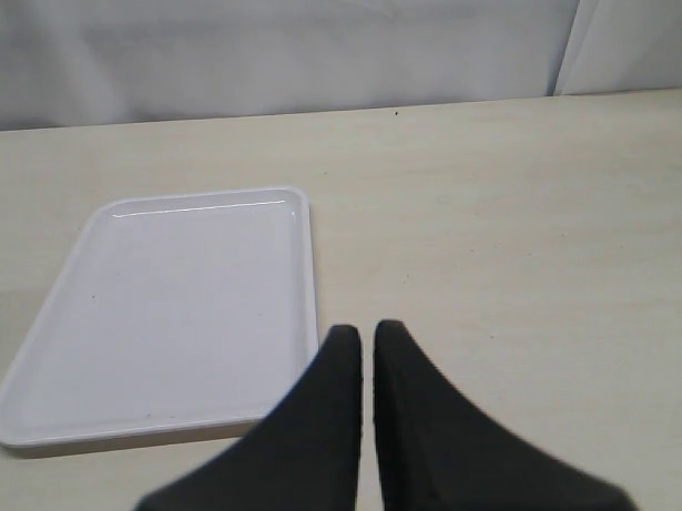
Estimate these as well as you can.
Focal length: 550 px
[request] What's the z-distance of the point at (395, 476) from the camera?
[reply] 8.3 centimeters.
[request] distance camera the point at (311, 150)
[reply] 60.3 centimeters.
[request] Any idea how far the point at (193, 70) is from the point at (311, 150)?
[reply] 17.7 centimeters.
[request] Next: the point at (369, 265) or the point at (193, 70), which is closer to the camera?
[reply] The point at (369, 265).
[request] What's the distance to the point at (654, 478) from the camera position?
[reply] 28.7 centimeters.
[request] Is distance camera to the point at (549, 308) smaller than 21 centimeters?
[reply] Nope.
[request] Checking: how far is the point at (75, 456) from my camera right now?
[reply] 31.9 centimeters.
